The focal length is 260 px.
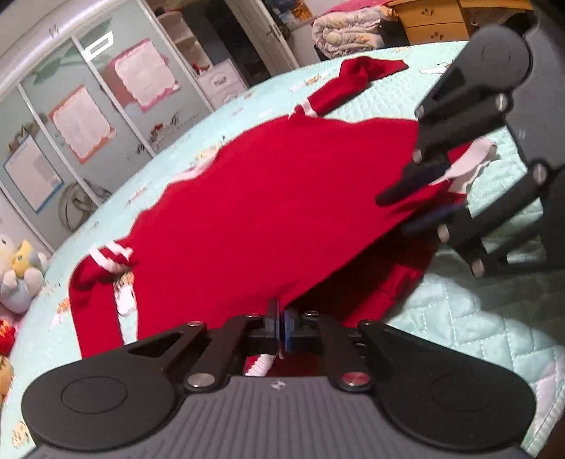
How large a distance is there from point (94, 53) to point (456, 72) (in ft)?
8.765

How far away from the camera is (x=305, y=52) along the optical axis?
7.844 ft

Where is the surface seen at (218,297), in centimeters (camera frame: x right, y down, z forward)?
(-5.2, 5.0, 21.9)

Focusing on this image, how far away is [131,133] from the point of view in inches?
75.63

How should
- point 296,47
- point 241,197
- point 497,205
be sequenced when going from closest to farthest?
point 497,205, point 241,197, point 296,47

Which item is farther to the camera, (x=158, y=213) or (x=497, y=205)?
(x=158, y=213)

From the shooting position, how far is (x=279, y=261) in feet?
0.698

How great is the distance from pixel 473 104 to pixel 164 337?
0.180m

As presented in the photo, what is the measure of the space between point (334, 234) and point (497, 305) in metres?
0.131

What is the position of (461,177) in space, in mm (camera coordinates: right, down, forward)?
(154, -52, 178)

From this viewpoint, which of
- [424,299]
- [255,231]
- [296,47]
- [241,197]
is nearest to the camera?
[424,299]

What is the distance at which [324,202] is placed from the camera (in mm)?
238

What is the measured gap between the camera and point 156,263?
0.326 metres

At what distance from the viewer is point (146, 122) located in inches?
76.65

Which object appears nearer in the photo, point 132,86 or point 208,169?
point 208,169

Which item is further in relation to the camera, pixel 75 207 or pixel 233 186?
pixel 75 207

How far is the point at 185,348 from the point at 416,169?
148 millimetres

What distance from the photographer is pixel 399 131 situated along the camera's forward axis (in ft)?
0.845

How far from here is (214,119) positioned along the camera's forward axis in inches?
44.64

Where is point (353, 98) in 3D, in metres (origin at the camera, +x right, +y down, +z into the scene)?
(0.153, -0.289, 0.467)

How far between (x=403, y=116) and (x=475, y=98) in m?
0.253

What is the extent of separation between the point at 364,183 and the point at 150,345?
213mm

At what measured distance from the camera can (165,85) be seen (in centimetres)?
190.0
